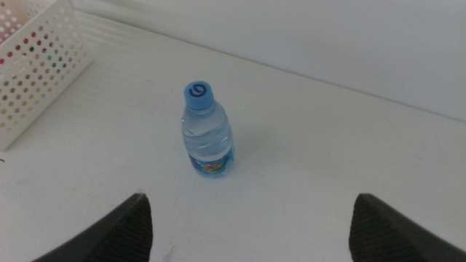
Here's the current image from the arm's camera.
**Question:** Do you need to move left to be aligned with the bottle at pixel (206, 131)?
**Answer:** Yes.

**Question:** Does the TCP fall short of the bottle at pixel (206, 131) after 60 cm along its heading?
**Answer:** No.

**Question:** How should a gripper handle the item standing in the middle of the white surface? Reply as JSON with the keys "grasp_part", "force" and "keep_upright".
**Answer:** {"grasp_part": "middle of the body", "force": "gentle", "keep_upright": true}

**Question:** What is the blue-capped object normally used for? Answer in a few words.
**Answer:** Holding drinking water

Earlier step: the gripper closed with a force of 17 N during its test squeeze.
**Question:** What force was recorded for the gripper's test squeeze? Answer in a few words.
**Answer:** 17 N

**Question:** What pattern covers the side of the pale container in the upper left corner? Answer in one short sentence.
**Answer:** It is covered in rows of small holes.

